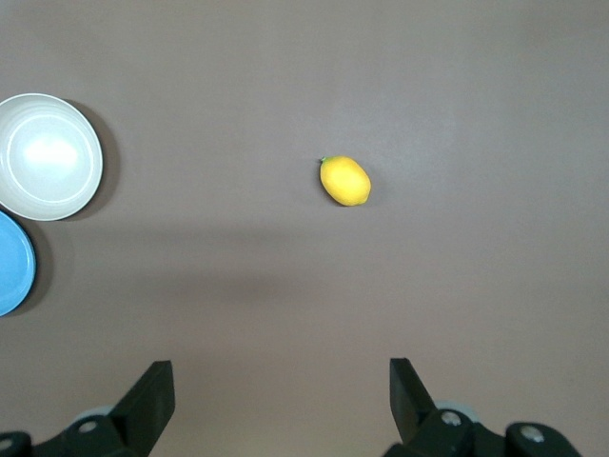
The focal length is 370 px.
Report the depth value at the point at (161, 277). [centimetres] Approx. 62.3 cm.
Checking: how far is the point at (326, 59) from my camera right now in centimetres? Approx. 57.7 cm.
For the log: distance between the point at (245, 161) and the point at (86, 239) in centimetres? Approx. 30.2 cm.
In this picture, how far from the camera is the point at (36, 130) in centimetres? Approx. 58.3 cm.
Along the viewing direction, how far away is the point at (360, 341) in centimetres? Approx. 63.2 cm.
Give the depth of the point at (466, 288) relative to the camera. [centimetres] Approx. 61.9 cm.
